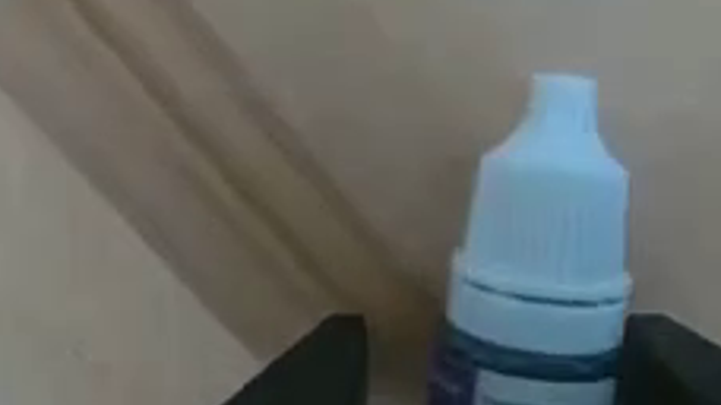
Q: As seen in the frame, should the bottle at [526, 362] be carried up or down to reach the white cap at [545, 223]? Format: JSON
A: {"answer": "up"}
Q: Would you say the white cap at [545, 223] is narrower than 0.027 m? Format: JSON
A: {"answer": true}
